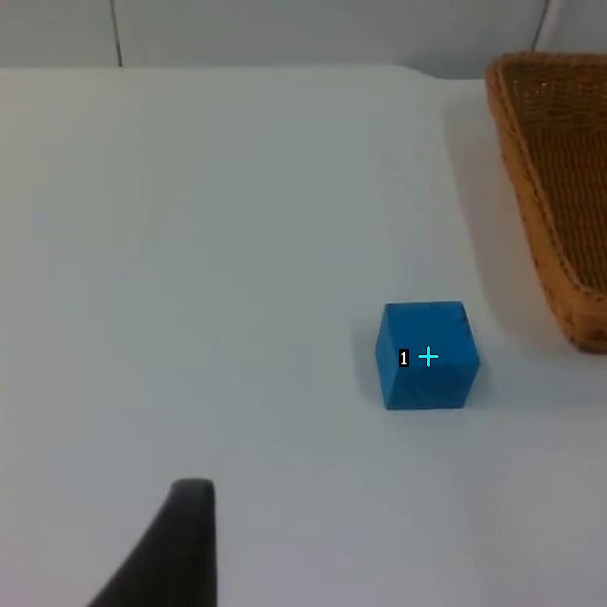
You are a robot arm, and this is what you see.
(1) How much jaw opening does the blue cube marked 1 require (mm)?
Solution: 66 millimetres
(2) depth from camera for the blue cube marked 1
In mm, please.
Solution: 461 millimetres
